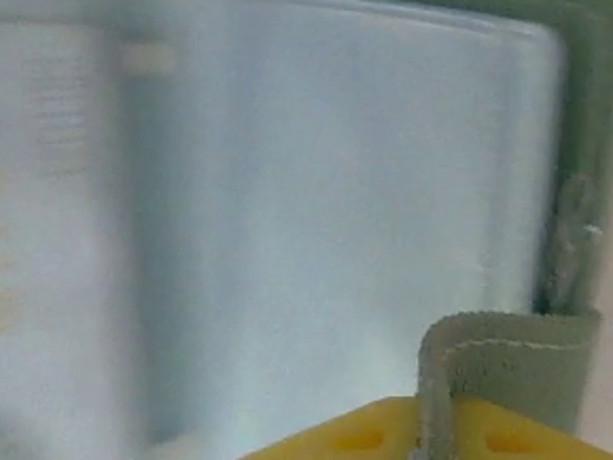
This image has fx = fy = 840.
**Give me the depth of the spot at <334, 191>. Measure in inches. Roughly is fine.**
5 in

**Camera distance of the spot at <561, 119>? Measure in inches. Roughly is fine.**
5 in

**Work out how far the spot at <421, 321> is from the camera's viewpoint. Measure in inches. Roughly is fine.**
6 in

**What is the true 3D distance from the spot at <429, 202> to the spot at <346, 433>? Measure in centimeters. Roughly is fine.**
6 cm

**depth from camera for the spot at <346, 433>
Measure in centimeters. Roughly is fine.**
8 cm

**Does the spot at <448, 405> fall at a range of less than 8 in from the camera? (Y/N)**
Y

